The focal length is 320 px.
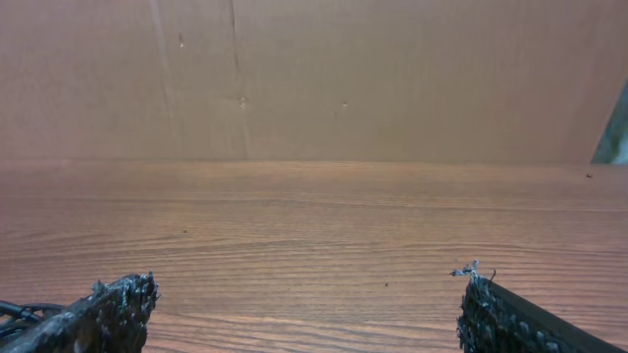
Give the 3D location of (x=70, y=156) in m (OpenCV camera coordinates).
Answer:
(-0.515, -0.040, 0.674)

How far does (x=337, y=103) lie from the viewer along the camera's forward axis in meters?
0.587

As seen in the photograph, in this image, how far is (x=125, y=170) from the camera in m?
0.614

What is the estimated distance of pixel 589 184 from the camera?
0.523m

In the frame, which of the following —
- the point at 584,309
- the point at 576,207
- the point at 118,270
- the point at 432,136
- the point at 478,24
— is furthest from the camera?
the point at 432,136

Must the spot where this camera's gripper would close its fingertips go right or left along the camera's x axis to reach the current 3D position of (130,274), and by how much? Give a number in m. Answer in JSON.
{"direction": "left", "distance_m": 0.205}

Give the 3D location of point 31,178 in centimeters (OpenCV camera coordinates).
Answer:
(-52.0, 0.7, 58.7)

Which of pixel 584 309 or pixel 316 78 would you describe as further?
pixel 316 78

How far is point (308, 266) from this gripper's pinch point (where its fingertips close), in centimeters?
27.7

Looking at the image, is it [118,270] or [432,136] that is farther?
[432,136]

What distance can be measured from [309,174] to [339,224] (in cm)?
16.3

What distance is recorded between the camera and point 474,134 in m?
0.592

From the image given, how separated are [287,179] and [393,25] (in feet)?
1.032

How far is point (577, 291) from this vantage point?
321 mm

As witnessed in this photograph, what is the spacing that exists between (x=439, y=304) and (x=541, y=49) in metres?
0.473

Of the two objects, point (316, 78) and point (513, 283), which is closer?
point (513, 283)

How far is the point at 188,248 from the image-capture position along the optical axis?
39.7cm

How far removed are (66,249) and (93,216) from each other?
7.8 cm

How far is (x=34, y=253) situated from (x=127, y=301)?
43.7cm

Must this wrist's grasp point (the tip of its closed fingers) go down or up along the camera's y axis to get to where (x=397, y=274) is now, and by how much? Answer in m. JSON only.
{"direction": "down", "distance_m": 0.074}

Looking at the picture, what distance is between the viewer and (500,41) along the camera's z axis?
0.523 meters

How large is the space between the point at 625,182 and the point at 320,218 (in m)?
0.515

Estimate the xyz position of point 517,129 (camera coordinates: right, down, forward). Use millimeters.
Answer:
(380, -83, 583)

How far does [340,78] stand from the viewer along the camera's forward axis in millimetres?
568

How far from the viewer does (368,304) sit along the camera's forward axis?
0.313 meters

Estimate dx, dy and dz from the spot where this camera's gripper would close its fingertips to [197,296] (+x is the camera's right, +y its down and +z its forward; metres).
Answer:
(-0.117, 0.090, 0.232)

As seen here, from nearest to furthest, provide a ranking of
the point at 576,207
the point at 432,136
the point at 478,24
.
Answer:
the point at 576,207 < the point at 478,24 < the point at 432,136
